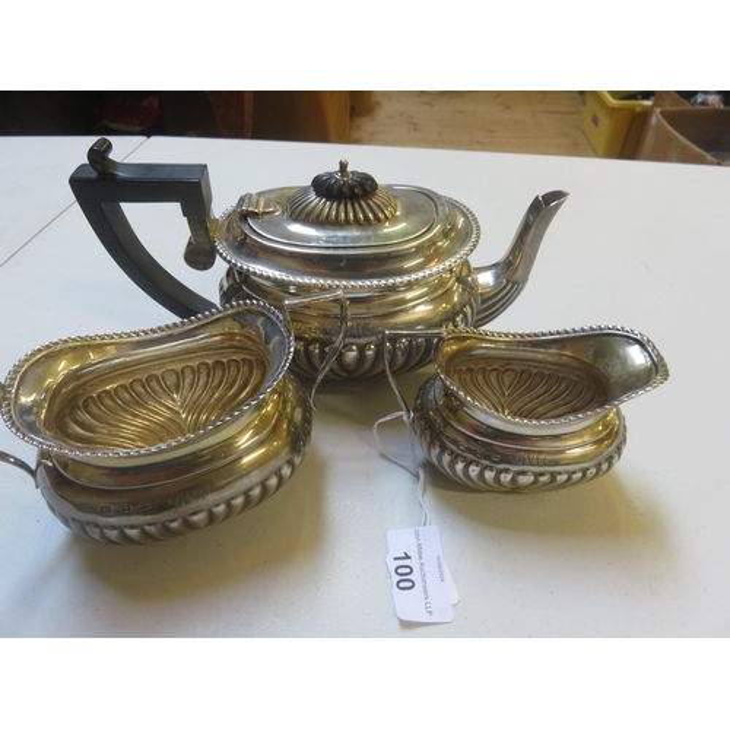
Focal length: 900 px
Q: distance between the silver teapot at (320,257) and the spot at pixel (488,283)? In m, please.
That's roughly 0.102 m.

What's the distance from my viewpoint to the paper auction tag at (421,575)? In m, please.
0.432 m from the camera.

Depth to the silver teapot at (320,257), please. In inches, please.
It's about 17.8 in away.

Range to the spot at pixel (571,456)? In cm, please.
Estimated at 42.9 cm.

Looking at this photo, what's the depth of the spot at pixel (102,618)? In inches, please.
It's about 16.4 in away.

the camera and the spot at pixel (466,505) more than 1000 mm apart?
nope

